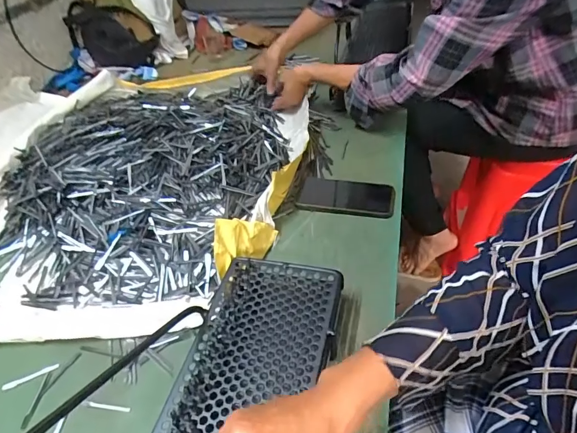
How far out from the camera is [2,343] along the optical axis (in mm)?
525

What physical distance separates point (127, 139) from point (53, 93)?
610 mm

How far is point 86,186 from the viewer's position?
714mm

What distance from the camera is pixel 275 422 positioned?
26.3cm

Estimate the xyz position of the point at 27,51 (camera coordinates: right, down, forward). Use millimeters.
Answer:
(-786, -495, 1144)

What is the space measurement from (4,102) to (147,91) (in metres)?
0.438

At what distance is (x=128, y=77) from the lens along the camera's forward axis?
1214 mm

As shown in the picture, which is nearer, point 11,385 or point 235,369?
point 235,369

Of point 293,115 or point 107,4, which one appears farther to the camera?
point 107,4

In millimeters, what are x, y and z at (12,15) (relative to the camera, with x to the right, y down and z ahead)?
(-798, -579, 1098)

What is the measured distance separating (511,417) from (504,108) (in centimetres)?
68.5

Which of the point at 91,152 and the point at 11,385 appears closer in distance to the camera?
the point at 11,385

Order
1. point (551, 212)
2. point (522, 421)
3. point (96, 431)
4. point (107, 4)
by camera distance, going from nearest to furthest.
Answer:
1. point (551, 212)
2. point (522, 421)
3. point (96, 431)
4. point (107, 4)

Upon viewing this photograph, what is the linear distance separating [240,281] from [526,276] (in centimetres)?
30.5

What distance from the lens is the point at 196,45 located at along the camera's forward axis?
1.342m

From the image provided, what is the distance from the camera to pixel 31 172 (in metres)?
0.742

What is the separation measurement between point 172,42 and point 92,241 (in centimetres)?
87.9

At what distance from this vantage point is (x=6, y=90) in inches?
42.44

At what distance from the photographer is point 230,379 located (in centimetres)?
39.1

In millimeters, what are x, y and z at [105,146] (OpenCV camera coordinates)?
(-356, -136, 741)

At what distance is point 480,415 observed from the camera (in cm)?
40.8

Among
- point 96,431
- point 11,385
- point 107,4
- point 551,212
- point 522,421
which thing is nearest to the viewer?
point 551,212

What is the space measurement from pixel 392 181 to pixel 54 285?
1.924ft
